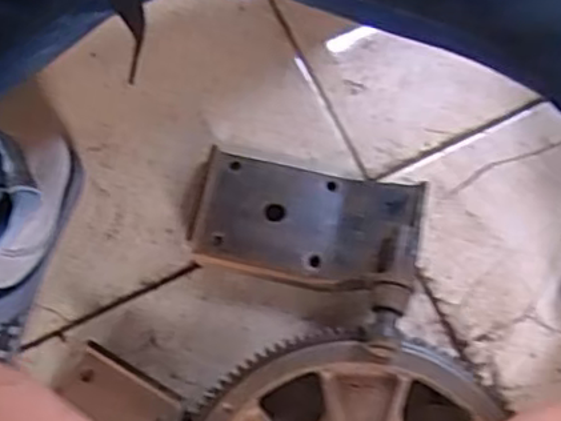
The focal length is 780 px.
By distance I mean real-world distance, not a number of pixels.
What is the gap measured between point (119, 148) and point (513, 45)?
433mm

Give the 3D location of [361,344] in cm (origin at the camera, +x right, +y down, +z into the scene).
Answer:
(6.7, 11.1, 65.4)

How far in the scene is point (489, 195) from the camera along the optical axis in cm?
74.5

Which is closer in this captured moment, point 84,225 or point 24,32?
point 24,32

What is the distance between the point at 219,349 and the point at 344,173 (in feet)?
0.659

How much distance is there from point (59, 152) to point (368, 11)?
0.332 m

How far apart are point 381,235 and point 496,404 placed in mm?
171

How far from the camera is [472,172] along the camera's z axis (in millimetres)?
747

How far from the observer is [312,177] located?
728 millimetres

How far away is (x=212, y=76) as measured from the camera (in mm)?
760

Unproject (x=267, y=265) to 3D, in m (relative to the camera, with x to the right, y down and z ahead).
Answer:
(-0.012, 0.049, 0.698)

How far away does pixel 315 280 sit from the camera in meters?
0.694

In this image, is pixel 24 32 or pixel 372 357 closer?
pixel 24 32

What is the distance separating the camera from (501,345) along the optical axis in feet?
2.355

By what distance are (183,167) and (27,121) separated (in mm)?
152

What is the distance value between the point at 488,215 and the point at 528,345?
124 mm

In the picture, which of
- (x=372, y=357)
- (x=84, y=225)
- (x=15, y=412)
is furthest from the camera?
(x=84, y=225)

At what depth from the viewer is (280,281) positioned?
0.713 m

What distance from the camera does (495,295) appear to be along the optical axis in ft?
2.385

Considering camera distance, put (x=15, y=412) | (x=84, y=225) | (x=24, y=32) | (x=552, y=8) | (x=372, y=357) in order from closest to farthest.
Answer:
(x=15, y=412) < (x=552, y=8) < (x=24, y=32) < (x=372, y=357) < (x=84, y=225)

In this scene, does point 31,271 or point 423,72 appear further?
point 423,72

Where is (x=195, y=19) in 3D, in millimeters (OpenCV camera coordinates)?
(-84, -189, 772)

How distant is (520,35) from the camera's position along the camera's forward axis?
38.8cm
